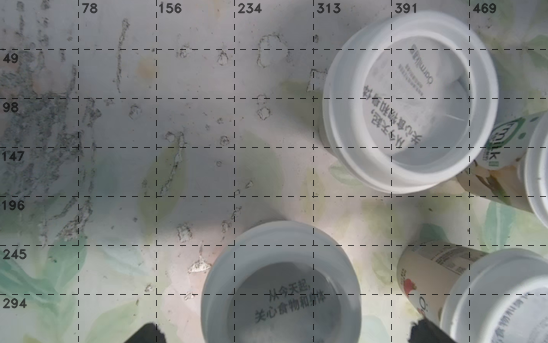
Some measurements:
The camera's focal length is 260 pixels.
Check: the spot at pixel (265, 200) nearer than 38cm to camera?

Yes.

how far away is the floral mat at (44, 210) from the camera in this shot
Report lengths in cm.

16.5cm.

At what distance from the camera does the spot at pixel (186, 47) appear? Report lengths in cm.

16.3cm.

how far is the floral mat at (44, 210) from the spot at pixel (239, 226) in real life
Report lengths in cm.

11.8cm.

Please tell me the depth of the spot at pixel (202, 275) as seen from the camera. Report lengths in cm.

17.5cm.

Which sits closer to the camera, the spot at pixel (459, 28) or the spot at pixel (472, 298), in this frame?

The spot at pixel (459, 28).

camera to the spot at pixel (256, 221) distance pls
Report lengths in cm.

17.5cm.

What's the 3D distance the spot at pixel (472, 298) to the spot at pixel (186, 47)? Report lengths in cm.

20.4cm.

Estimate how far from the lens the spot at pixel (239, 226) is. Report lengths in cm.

17.5cm.

